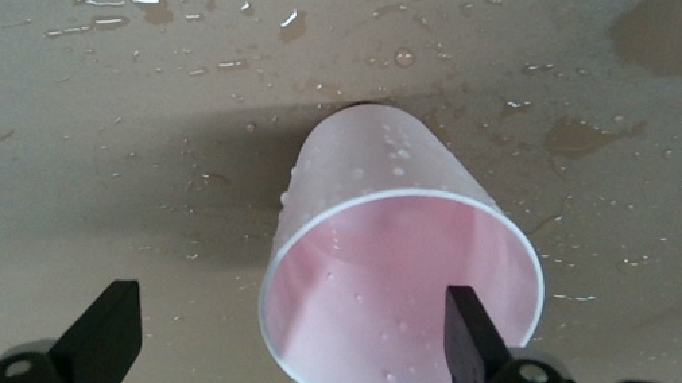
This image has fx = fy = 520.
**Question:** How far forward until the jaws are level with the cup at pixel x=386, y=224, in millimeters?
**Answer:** 50 mm along the approach axis.

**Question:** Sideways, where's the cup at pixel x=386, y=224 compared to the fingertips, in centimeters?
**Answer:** Around 3.5 cm to the right.

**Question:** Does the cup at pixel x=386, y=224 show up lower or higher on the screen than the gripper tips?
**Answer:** The cup at pixel x=386, y=224 is higher in the picture.

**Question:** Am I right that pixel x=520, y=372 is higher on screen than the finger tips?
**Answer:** No.

